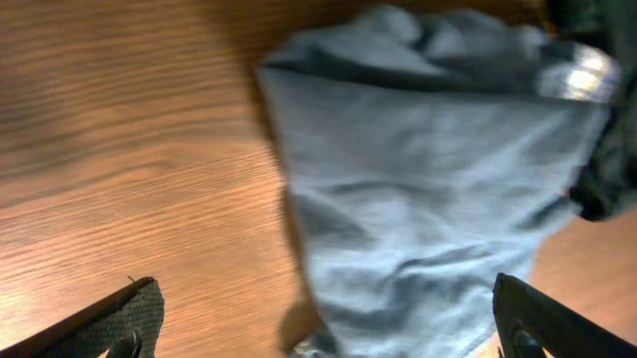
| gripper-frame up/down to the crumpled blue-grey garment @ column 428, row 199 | Up by 0.4 centimeters |
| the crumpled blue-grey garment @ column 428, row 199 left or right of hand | Right |
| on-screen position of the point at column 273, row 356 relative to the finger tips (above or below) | Below |
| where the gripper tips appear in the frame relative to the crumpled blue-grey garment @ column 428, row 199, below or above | Below |
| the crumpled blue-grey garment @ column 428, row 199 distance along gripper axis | 5.4 centimeters |
